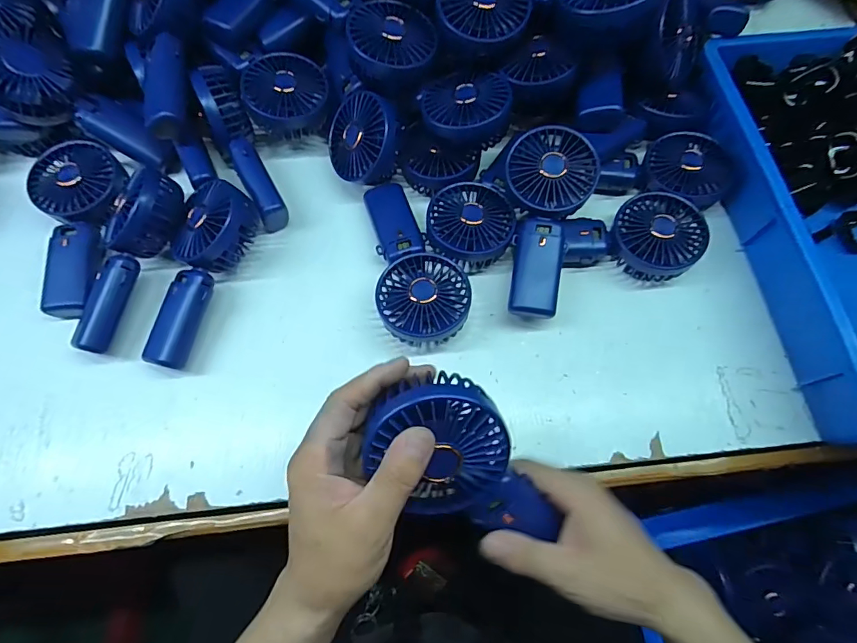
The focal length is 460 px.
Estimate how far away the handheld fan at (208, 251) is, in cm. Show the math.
Edge pixels: (233, 186), (164, 367)
Physical size ≈ 18.3 cm
Apparent size = √((233 - 164)² + (367 - 186)²) = 194 px
Depth = focal length × physical size / apparent size = 460 × 18.3 / 194 = 43.4 cm
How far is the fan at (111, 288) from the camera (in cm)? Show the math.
Edge pixels: (168, 177), (74, 345)
Physical size ≈ 18.0 cm
Apparent size = √((168 - 74)² + (345 - 177)²) = 193 px
Depth = focal length × physical size / apparent size = 460 × 18.0 / 193 = 42.9 cm
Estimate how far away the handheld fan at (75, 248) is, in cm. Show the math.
Edge pixels: (98, 141), (42, 312)
Physical size ≈ 18.2 cm
Apparent size = √((98 - 42)² + (312 - 141)²) = 180 px
Depth = focal length × physical size / apparent size = 460 × 18.2 / 180 = 46.5 cm
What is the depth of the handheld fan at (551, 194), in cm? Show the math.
Edge pixels: (549, 125), (549, 318)
Physical size ≈ 18.4 cm
Apparent size = 318 - 125 = 193 px
Depth = focal length × physical size / apparent size = 460 × 18.4 / 193 = 43.9 cm
